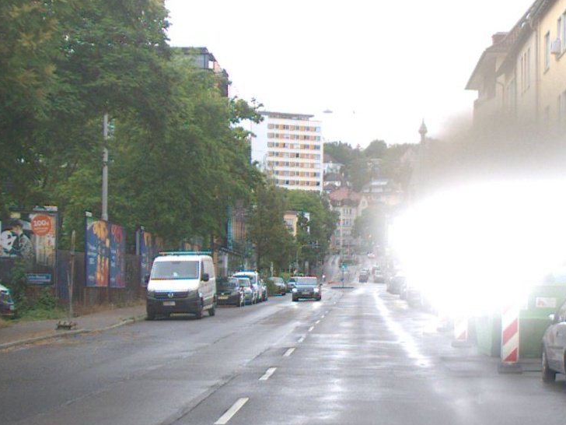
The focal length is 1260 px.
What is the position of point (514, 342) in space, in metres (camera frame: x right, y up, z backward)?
(3.98, -2.13, -21.35)

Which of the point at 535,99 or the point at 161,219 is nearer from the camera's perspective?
the point at 535,99

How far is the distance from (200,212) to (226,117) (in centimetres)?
778

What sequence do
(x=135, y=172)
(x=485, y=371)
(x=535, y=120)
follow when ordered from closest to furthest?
(x=485, y=371) → (x=535, y=120) → (x=135, y=172)

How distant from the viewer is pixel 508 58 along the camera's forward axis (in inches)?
2561

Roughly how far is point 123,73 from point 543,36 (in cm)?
2868

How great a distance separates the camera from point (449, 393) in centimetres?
1698

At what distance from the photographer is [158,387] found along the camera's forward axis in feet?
56.7

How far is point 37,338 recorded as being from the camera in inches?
1160

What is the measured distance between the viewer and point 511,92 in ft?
212

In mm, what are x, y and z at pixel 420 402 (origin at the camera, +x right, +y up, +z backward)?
(1693, -2236, -15329)

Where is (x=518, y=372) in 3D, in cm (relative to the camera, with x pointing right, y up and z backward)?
(406, -262, -2130)

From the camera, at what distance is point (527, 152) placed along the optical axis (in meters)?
57.2

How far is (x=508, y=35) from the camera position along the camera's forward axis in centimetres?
7151

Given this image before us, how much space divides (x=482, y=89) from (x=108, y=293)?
31259 millimetres

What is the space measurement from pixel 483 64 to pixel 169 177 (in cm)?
2317

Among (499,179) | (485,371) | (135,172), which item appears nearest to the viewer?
(485,371)

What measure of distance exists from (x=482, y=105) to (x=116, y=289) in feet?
96.8

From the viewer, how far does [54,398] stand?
16014 mm

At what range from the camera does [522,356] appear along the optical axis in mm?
21142

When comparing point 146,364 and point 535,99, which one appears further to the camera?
point 535,99

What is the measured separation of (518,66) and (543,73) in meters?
6.58
